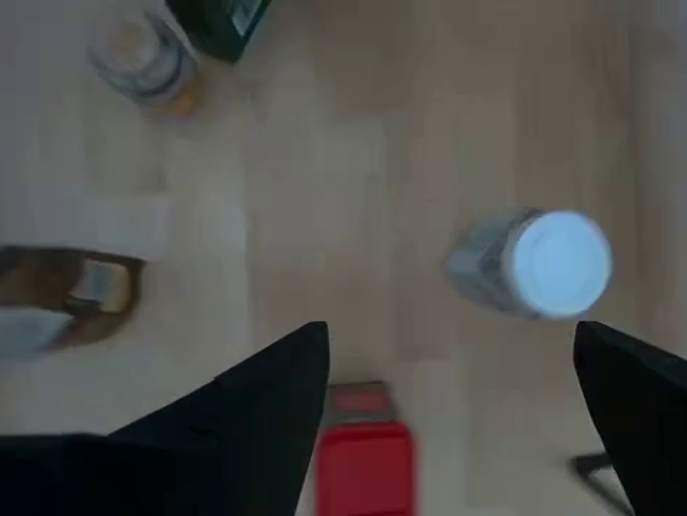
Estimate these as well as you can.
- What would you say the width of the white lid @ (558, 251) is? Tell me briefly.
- Close to 47 mm.
